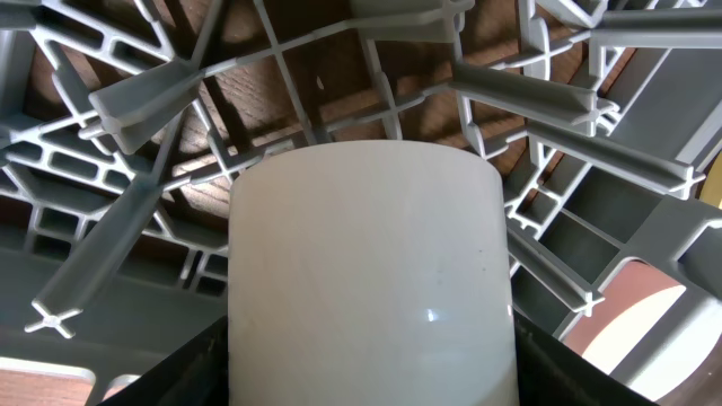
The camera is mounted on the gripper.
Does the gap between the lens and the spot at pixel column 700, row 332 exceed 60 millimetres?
yes
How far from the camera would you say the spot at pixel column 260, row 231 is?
74 millimetres
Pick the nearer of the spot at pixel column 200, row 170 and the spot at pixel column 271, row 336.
the spot at pixel column 271, row 336
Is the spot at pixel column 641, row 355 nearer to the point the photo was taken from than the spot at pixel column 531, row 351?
no
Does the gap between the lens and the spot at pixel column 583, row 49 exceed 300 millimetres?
no
